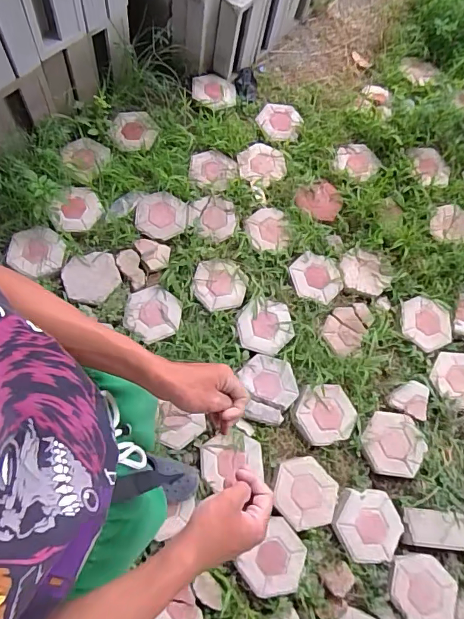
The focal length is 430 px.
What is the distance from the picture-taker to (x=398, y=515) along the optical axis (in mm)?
1454

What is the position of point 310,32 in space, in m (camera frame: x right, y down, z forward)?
(0.367, -1.342, 2.017)

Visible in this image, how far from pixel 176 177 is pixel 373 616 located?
1.566 m

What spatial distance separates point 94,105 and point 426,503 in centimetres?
179.2

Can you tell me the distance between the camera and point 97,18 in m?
1.338

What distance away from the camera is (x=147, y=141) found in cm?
164.8

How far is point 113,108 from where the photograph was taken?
5.222 ft

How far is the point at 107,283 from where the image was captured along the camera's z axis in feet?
4.972

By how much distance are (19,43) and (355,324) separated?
1.443 meters

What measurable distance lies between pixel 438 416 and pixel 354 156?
104.7 cm

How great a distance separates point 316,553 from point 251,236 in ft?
3.505

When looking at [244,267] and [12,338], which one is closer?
[12,338]

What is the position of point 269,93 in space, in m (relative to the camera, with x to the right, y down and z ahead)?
(0.159, -0.985, 1.899)

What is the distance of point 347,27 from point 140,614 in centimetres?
239.7

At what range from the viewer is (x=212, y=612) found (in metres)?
1.314

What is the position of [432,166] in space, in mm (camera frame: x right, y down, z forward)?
(842, -624, 1871)

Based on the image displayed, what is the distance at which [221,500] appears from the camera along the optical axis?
461mm

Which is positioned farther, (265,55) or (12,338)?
(265,55)

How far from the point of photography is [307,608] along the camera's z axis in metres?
1.352

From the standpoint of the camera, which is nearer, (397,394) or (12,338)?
(12,338)

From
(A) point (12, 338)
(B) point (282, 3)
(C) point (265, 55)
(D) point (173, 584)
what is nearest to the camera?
(A) point (12, 338)

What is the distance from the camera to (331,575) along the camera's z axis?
137.6cm

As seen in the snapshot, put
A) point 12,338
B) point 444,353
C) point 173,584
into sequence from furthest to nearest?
point 444,353 → point 173,584 → point 12,338
